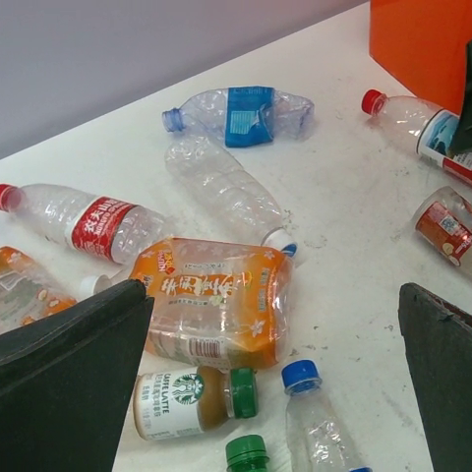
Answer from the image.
Report fingertip-to-green bottle range. Tell me briefly. -> The green bottle sits 21.4cm from the gripper's fingertips.
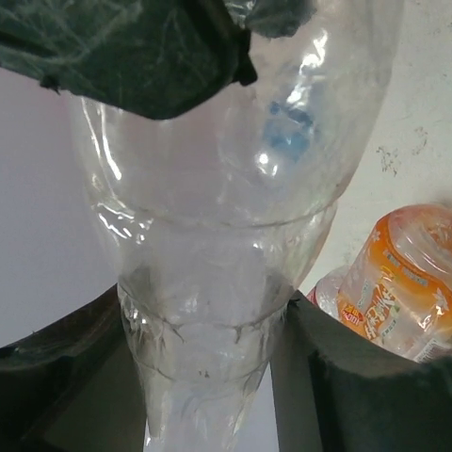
Report fingertip-to-orange bottle range. Tell me briefly. -> The orange bottle sits 20.4cm from the gripper's fingertips.
